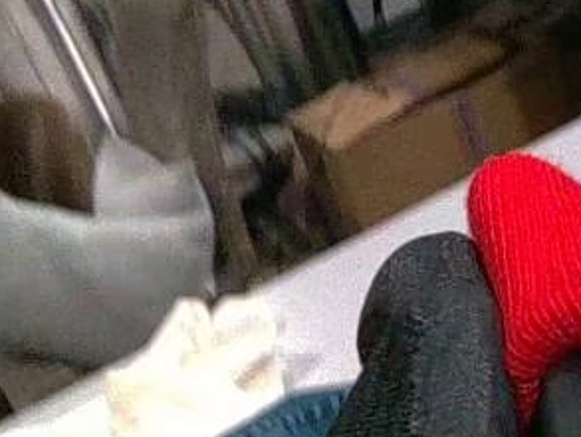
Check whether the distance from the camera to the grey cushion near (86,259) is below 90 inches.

yep

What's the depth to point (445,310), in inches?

In this image, the depth of point (445,310) is roughly 2.7 inches.

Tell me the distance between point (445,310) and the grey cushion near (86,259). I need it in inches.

The straight-line distance between point (445,310) and the grey cushion near (86,259) is 42.7 inches.

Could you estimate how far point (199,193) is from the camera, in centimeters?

Along the camera's viewing axis, point (199,193) is 121.5 centimeters out.

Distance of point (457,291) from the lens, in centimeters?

From the viewpoint of this photo, point (457,291) is 7.2 centimeters away.

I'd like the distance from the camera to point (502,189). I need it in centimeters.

Measured from the camera, point (502,189) is 8.5 centimeters away.

